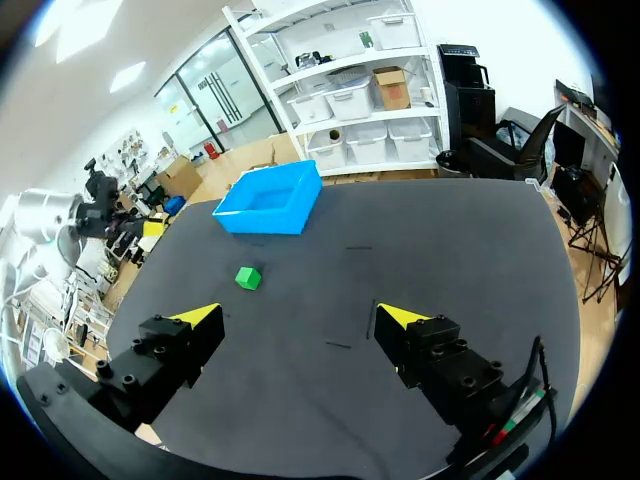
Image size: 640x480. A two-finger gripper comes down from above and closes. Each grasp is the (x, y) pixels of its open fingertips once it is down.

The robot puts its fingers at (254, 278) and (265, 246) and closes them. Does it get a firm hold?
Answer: No

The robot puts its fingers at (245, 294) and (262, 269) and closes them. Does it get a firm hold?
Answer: Yes

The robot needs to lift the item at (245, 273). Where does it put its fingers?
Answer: [[247, 266], [257, 296]]

